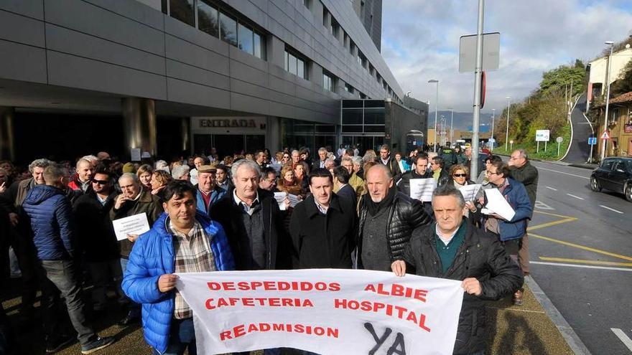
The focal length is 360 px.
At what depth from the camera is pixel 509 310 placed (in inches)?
187

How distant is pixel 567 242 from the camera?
27.6ft

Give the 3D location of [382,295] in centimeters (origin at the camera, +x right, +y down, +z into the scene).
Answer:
(50, 89, 274)

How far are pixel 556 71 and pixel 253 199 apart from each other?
8176 centimetres

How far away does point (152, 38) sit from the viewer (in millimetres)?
11898

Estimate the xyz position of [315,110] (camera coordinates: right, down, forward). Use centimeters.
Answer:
(-3, -519, 2800)

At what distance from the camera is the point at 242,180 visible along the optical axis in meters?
3.24

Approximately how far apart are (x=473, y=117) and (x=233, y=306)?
642cm

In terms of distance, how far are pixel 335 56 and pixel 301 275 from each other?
31838 mm

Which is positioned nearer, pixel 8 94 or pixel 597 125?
pixel 8 94

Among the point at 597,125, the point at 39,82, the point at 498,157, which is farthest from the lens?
the point at 597,125

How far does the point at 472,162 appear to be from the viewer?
7508 millimetres

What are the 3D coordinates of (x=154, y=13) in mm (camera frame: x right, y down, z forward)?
(-5267, -5372, 11898)

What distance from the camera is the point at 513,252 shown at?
4.68 meters

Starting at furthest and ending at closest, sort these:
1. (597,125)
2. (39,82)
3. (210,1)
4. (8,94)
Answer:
(597,125) → (210,1) → (8,94) → (39,82)

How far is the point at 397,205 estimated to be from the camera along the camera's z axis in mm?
3215

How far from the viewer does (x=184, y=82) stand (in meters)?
13.7

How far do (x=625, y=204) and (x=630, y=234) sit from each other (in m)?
6.05

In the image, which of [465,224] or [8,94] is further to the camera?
[8,94]

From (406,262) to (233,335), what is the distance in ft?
4.91

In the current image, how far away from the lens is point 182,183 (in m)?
2.80

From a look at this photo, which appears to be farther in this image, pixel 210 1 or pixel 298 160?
pixel 210 1

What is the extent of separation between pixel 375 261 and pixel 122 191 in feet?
11.0
